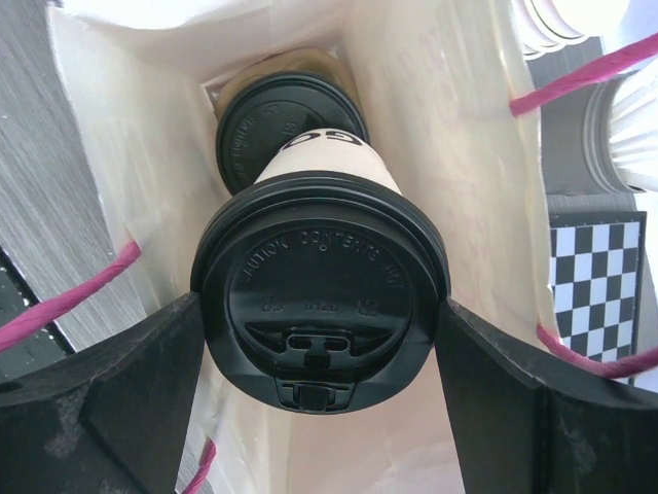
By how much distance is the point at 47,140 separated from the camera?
1.043 ft

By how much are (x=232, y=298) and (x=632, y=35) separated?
0.68 m

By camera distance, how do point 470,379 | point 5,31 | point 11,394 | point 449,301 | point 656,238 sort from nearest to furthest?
point 11,394, point 470,379, point 449,301, point 5,31, point 656,238

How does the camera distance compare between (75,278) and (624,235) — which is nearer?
(75,278)

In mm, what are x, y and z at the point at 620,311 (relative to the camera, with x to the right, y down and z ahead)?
(416, 92, 628)

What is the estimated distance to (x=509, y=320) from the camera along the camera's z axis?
192mm

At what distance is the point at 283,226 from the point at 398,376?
0.214ft

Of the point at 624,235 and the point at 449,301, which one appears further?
the point at 624,235

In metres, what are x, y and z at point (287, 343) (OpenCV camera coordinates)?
(-0.013, 0.031, 0.142)

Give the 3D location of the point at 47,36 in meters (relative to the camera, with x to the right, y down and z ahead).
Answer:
(-0.199, -0.149, 0.314)

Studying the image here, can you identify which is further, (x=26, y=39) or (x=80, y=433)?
(x=26, y=39)

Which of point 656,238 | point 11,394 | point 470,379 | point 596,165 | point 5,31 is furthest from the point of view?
point 656,238

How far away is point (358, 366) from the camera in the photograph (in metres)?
0.15

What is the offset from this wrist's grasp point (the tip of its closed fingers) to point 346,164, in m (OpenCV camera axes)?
(0.009, -0.049, 0.007)

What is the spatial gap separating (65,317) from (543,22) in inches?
15.45

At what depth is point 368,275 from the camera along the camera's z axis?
5.29 inches

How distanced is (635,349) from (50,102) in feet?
2.57

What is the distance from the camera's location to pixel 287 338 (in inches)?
5.56

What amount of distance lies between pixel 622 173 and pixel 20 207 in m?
0.47

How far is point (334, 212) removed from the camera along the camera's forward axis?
12.9cm

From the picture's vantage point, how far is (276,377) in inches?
5.86

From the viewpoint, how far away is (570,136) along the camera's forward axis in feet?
1.28

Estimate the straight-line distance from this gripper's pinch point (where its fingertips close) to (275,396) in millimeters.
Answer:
35

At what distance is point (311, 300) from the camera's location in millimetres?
138

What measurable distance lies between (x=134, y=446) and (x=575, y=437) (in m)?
0.08

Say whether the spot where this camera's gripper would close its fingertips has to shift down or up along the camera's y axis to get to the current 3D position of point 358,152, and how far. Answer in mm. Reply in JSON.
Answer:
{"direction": "up", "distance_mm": 57}

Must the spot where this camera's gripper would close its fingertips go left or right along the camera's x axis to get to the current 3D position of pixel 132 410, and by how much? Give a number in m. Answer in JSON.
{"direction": "left", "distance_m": 0.037}
